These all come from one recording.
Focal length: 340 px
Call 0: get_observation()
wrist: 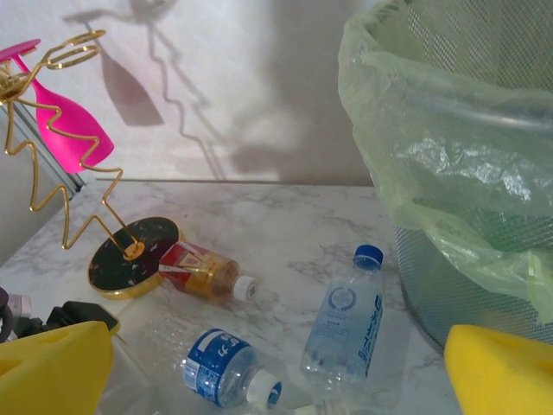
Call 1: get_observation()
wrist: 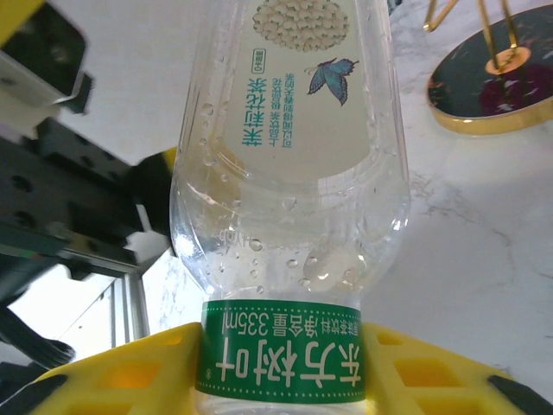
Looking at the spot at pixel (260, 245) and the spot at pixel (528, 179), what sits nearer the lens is the spot at pixel (260, 245).
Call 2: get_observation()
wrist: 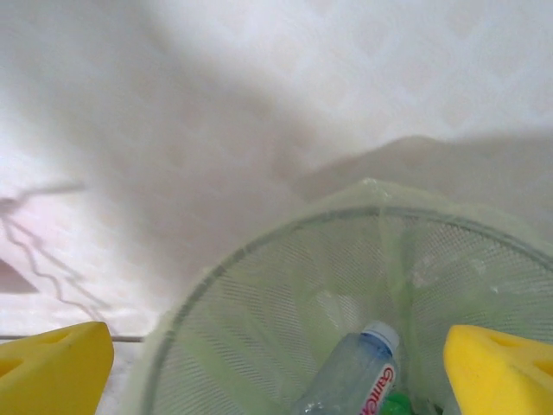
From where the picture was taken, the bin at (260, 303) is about 28.5 cm away.
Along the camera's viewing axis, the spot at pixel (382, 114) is 28.2 cm out.
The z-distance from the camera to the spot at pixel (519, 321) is 22.5 cm.
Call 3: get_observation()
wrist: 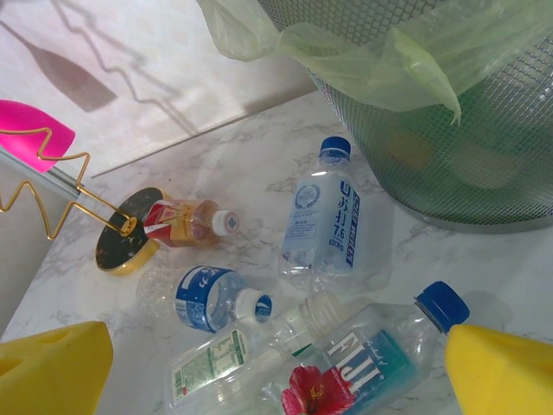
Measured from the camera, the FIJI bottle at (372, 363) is 21.5 cm away.
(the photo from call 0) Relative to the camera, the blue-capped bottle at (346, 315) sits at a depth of 32.5 cm.
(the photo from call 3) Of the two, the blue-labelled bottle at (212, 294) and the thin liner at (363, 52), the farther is the blue-labelled bottle.
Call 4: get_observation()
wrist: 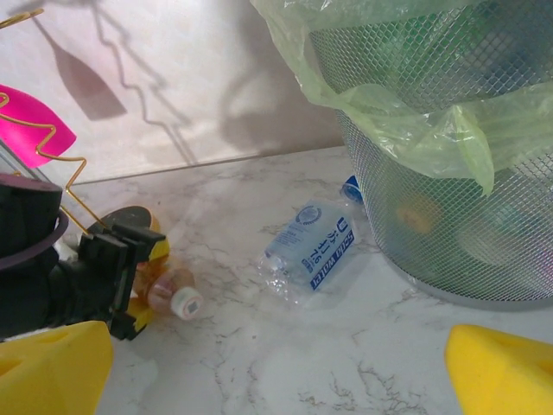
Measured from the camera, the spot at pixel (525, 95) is 13.8 cm away.
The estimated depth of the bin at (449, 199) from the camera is 21.1 cm.
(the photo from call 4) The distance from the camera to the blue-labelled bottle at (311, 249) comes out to 32.5 cm.
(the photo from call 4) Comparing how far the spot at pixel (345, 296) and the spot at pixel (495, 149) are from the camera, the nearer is the spot at pixel (495, 149).
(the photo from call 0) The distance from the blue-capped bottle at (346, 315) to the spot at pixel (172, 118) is 43.6 cm.
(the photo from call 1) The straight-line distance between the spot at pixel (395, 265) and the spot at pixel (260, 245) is 24.0 cm.
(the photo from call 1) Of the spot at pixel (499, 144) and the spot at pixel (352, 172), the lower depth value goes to the spot at pixel (352, 172).
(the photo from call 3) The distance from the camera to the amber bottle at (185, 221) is 40.6 cm.
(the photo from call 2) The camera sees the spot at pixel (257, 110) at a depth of 29.4 cm.
